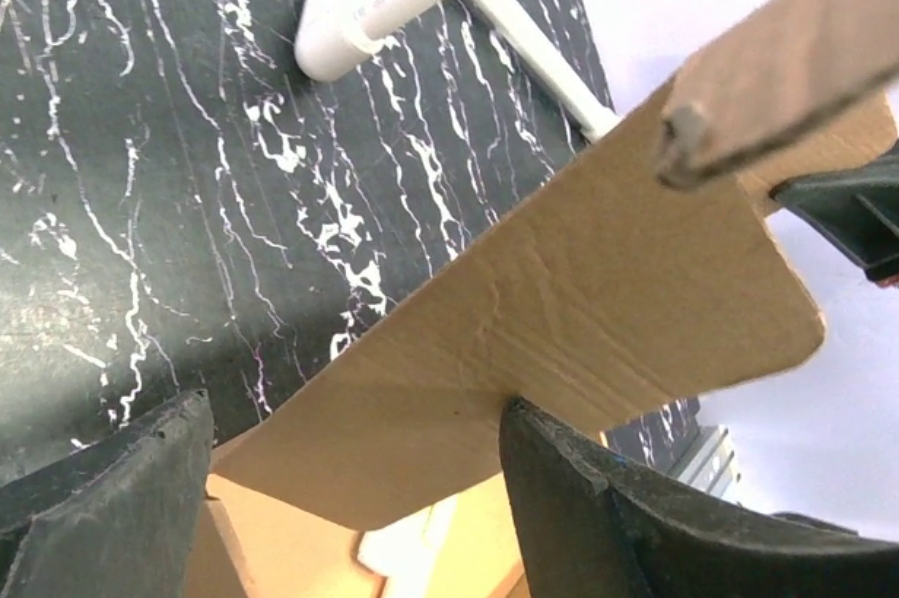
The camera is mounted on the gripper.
The distance separating the brown corrugated cardboard box at pixel [622, 302] from the fingertips is 64 mm.
